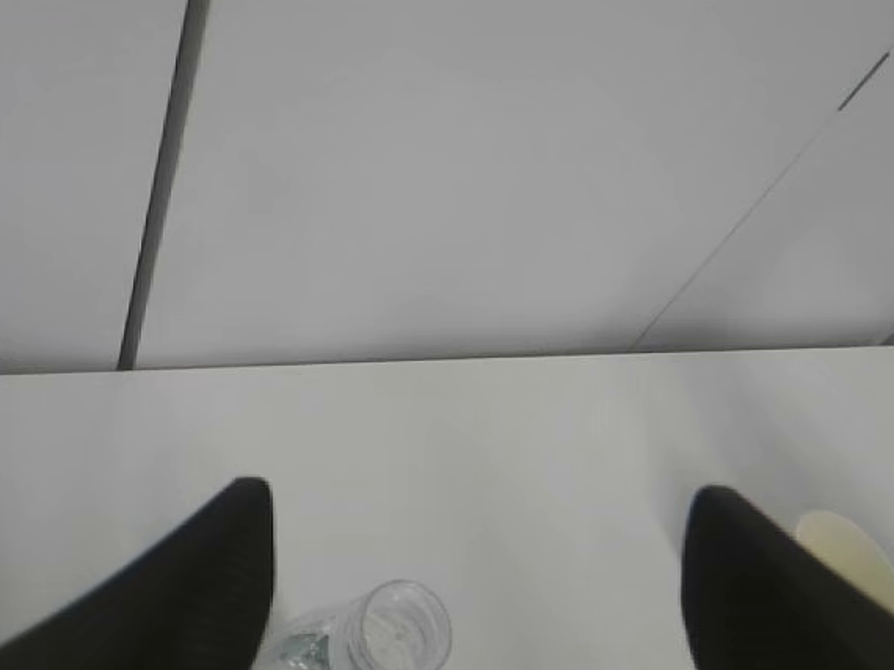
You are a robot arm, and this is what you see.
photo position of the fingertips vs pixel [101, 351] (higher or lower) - Lower.
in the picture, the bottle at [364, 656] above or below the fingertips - Below.
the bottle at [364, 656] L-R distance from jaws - Left 3 cm.
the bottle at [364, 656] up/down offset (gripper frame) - Down 9 cm.
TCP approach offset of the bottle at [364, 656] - 7 cm.
